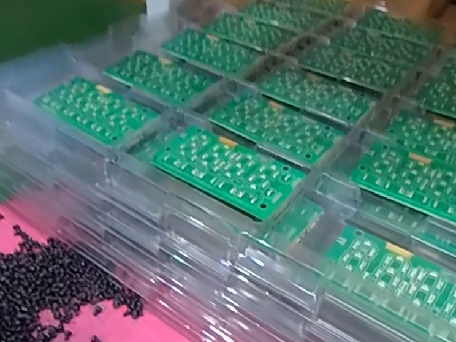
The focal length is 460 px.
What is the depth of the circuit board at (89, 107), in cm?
34.4
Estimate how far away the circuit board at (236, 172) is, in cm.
30.0
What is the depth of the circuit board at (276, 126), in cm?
34.5
